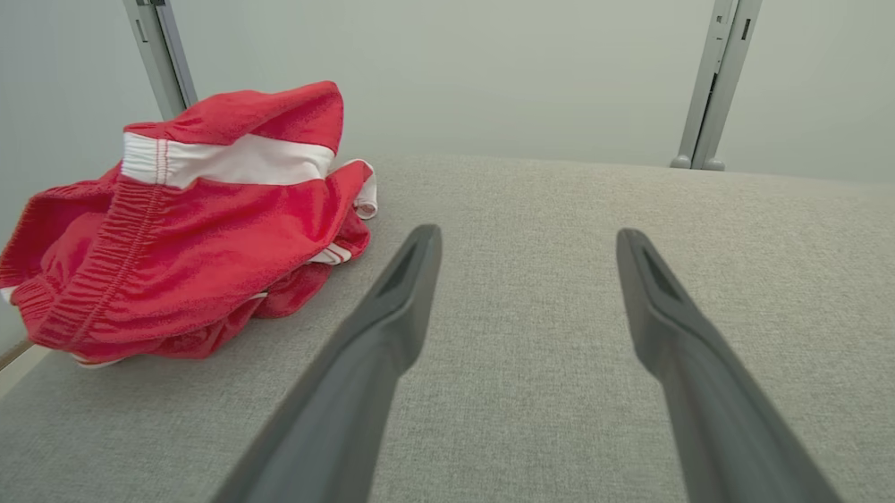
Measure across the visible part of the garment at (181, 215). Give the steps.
Actual span ≈ 12.1 cm
Edges: (135, 124), (240, 329)
Span in pixels = √((240 − 135)² + (329 − 124)²) = 230 px
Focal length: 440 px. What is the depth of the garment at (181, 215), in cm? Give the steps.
Depth = focal length × actual span / span in pixels = 440 × 12.1 / 230 = 23.1 cm
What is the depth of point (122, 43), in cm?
62.9
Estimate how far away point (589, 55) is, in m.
0.785
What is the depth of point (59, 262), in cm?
23.0
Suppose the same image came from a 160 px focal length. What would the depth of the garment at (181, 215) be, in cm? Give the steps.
Depth = focal length × actual span / span in pixels = 160 × 12.1 / 230 = 8.4 cm
